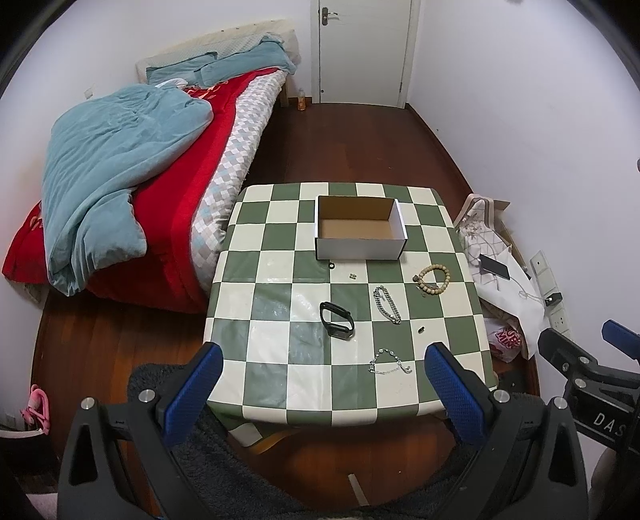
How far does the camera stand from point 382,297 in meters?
0.474

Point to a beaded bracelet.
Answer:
(432, 279)

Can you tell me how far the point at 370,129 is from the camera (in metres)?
1.721

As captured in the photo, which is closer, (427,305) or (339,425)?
(339,425)

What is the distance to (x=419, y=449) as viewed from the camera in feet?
2.140

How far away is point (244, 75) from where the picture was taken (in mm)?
1278

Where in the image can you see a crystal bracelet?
(390, 363)

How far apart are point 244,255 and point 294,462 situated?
0.693 m

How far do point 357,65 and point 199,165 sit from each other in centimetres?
200.2

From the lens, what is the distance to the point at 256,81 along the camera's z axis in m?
1.195

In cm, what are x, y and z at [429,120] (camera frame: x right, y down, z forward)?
(89.9, -127.6, 164.3)

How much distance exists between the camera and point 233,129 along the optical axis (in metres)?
0.817

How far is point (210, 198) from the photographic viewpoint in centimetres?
59.8

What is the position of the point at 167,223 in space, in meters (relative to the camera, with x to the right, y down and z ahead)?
(-0.387, -0.121, 0.515)

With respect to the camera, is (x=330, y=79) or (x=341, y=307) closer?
(x=341, y=307)

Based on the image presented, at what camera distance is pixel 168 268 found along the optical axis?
0.561 m

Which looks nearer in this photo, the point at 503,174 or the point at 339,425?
the point at 339,425

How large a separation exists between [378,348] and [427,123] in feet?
6.783

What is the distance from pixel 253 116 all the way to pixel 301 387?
1092 millimetres

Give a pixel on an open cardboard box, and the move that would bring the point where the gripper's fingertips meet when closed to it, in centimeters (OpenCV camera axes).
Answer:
[360,230], offset (8.8, -13.1, 43.2)
